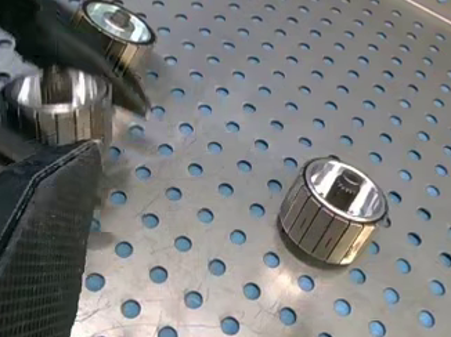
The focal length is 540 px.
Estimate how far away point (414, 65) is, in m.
0.307
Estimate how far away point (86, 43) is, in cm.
19.4
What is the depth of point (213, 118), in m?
0.245
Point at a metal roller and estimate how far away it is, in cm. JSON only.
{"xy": [334, 206], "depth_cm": 19.4}
